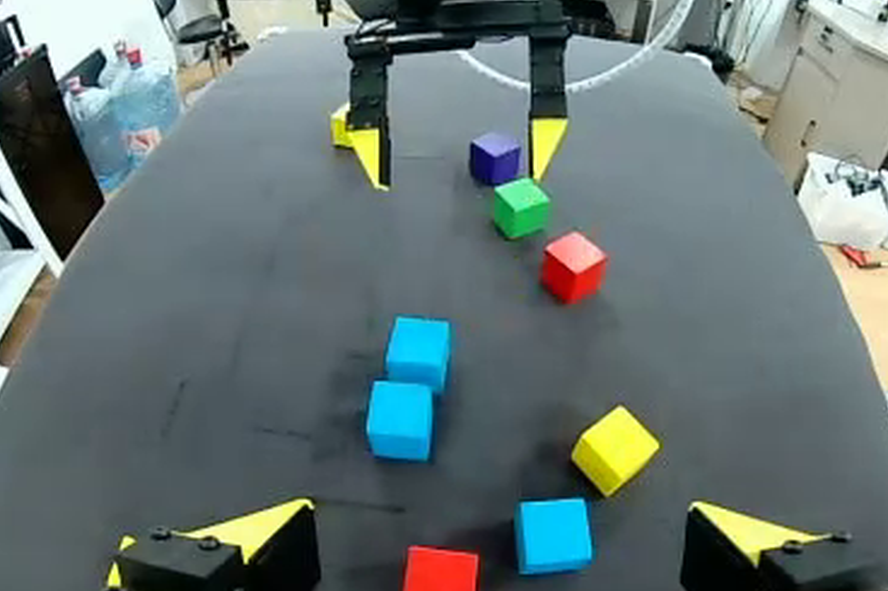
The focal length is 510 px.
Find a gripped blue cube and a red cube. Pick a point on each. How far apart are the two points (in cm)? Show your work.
Gripped blue cube: pixel (396, 404), depth ≈ 25.2 cm
Red cube: pixel (575, 264), depth ≈ 32.1 cm
Difference across the image ≈ 12.8 cm
Depth difference = 32.1 - 25.2 = 6.9 cm
Distance = √(difference across the image² + depth difference²) = √(12.8² + 6.9²) = 14.5 cm
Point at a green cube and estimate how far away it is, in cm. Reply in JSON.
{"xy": [520, 215], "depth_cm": 35.8}
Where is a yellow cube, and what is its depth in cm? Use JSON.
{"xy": [611, 452], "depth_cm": 24.3}
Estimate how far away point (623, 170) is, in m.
0.449
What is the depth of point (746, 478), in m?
0.268
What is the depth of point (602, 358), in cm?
31.6
